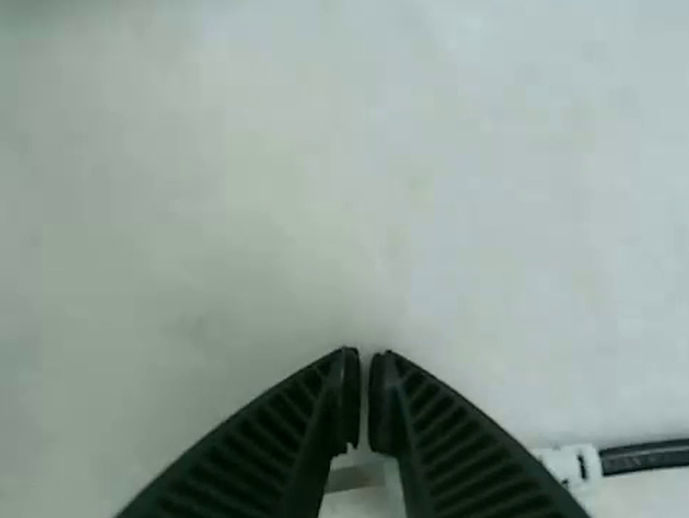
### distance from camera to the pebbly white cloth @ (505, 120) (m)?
0.106 metres

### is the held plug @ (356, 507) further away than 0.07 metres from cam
Yes

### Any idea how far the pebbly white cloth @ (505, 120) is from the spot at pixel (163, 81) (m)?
0.057 metres

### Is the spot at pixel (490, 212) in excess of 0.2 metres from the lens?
No

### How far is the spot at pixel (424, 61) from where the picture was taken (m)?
0.105 metres

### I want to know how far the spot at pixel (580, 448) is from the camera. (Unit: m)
0.119 metres

